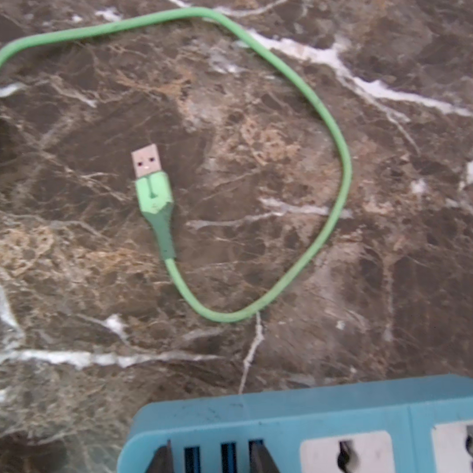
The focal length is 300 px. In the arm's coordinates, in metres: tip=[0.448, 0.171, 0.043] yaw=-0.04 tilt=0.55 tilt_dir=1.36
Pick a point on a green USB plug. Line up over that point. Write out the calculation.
Green USB plug: pixel (150, 179)
Going straight down, the gripper lands at: (213, 430)
Offset right in the image ≈ -0.025 m
Offset up in the image ≈ 0.087 m
Image right, in the arm's axes = (cos(yaw), sin(yaw)) = (cos(-0.04), sin(-0.04)) = (0.999, -0.040)
Image up, in the arm's axes = (-sin(yaw), cos(yaw)) = (0.040, 0.999)
Move = offset right × image right + offset up × image up = -0.025 × (0.999, -0.040) + 0.087 × (0.040, 0.999) = (-0.021, 0.088) m
New position = tip + move = (0.448, 0.171) + (-0.021, 0.088) = (0.427, 0.259) m
Length of the move = √((-0.021)² + 0.088²) = 0.090 m
Lined up already (within 0.02 m)? 0.090 ≥ 0.02, so no
